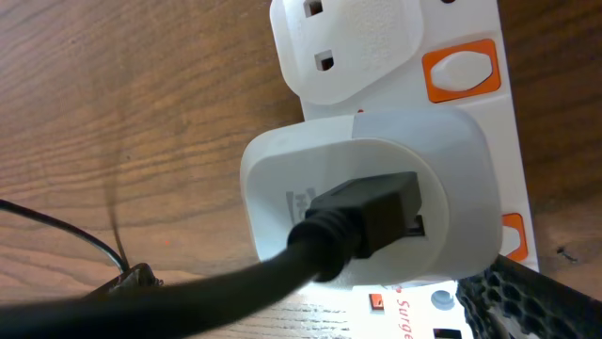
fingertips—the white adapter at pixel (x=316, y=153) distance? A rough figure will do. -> 0.04 meters
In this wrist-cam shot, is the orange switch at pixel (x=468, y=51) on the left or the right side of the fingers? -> right
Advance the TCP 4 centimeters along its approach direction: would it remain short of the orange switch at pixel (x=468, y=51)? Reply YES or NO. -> NO
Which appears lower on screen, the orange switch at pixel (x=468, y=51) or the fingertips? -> the fingertips
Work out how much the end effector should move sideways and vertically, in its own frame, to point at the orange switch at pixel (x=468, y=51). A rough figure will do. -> right 0.05 meters and up 0.07 meters
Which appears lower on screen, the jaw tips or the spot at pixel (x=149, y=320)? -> the spot at pixel (x=149, y=320)
